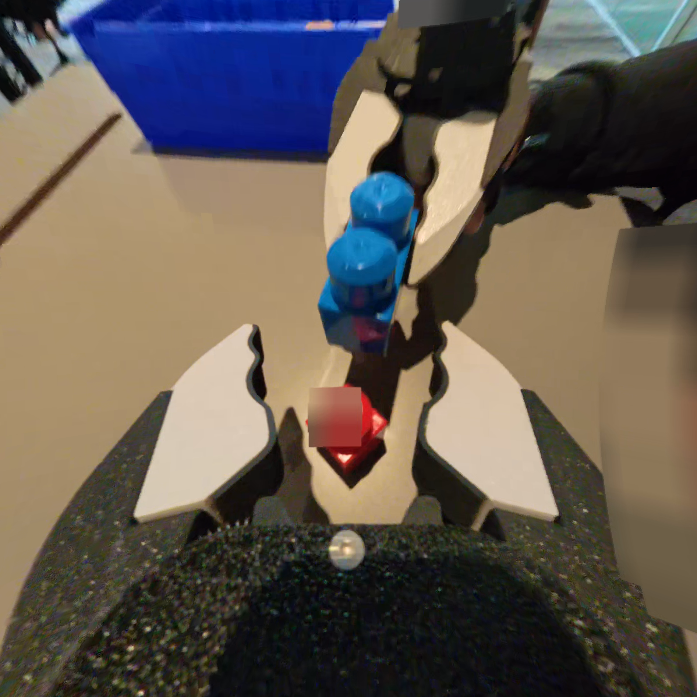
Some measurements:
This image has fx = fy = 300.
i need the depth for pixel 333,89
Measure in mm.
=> About 281 millimetres
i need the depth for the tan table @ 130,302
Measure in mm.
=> About 246 millimetres
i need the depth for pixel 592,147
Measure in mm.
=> About 256 millimetres
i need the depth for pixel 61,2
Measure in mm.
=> About 1706 millimetres
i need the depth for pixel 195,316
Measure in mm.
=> About 237 millimetres
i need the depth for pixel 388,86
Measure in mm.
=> About 162 millimetres
